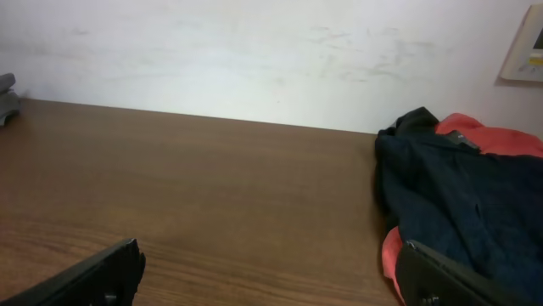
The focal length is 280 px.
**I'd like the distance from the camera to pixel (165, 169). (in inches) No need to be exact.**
18in.

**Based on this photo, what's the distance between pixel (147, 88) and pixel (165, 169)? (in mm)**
292mm.

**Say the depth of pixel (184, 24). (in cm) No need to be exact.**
57cm.

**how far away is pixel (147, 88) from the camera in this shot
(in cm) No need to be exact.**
65cm.

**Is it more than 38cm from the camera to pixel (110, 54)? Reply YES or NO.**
YES.

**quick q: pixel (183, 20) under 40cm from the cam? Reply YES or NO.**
NO.

